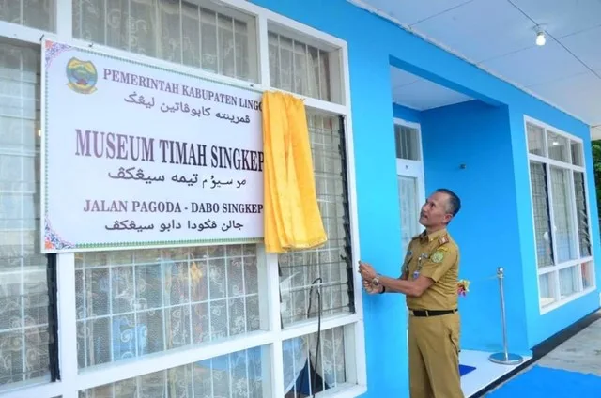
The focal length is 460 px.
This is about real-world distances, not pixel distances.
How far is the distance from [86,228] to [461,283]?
2.28 metres

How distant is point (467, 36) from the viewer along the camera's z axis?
3332 mm

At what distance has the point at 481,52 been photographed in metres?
3.65

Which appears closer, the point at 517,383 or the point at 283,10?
the point at 283,10

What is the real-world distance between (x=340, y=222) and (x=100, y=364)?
1406 mm

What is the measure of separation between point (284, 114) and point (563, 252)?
192 inches

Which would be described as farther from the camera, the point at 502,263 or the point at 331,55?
the point at 502,263

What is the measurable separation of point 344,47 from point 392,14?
1.78 feet

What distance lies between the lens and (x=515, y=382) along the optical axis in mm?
3781

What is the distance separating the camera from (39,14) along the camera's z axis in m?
1.63

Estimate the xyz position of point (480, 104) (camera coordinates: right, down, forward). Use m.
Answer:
(1.80, -0.94, 4.61)

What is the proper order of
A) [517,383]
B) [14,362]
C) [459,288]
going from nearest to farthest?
[14,362]
[459,288]
[517,383]

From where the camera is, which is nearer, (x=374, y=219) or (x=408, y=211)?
(x=374, y=219)

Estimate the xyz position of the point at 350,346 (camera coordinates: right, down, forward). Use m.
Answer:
(0.28, 0.82, 2.55)

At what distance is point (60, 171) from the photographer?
155 centimetres

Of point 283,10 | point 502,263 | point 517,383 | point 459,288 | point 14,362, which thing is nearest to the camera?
point 14,362

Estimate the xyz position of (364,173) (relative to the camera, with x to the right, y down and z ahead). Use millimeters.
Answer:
(374, -150, 2678)

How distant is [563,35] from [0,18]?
3599 mm

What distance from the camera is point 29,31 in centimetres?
154

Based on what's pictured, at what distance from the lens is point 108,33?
1795 mm

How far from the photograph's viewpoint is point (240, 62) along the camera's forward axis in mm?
2238

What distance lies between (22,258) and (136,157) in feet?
1.68

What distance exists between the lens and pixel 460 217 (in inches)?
187
